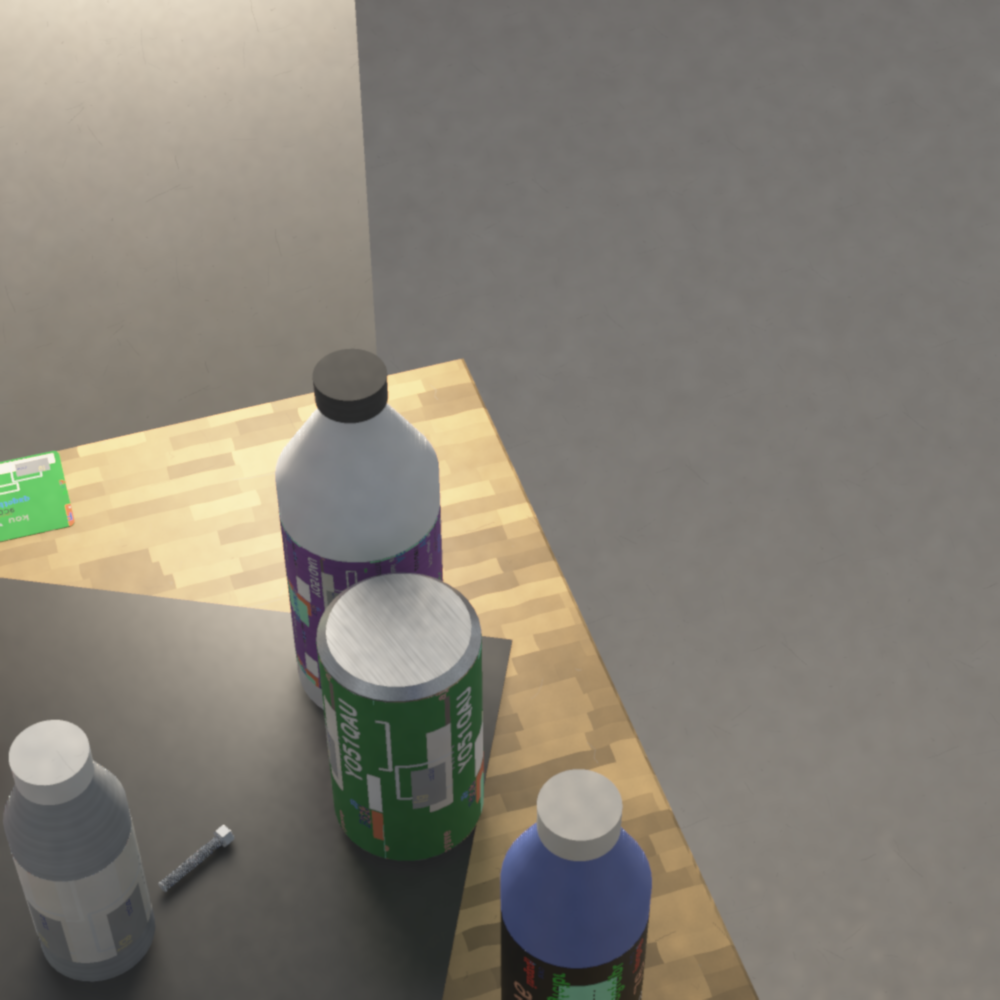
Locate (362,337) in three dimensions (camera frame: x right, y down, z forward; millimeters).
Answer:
(-94, -111, 1413)

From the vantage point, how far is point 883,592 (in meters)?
2.205

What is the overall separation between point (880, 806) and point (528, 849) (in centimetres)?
133.4

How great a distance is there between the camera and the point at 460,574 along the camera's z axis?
3.311 feet

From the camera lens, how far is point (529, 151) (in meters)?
2.714

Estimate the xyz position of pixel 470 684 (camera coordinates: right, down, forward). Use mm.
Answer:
(-12, 74, 828)

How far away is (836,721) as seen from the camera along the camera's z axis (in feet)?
6.858

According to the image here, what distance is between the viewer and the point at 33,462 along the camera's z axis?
1.059m

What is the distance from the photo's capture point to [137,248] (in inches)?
51.09

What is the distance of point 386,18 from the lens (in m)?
2.918

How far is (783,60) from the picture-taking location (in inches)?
112.17

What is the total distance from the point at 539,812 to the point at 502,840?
0.602ft

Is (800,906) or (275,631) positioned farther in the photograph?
(800,906)

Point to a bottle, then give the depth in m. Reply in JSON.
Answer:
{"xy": [353, 497], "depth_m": 0.848}

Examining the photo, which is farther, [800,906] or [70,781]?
[800,906]

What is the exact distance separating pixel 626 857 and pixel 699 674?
4.575ft

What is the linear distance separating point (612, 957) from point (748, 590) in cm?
146.7

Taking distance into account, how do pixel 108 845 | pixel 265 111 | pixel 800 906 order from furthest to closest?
pixel 800 906
pixel 265 111
pixel 108 845
